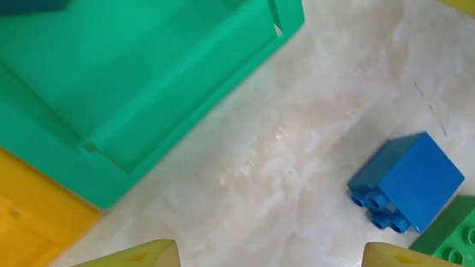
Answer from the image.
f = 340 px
Question: Looking at this image, which object is closer to the gripper's fingertips: the green container at column 177, row 12 or the blue lego at column 407, row 181?
Answer: the blue lego

Question: Given the fingertips' 300 mm straight-line range, does the green lego at column 471, row 235 lie out of range?
Answer: no

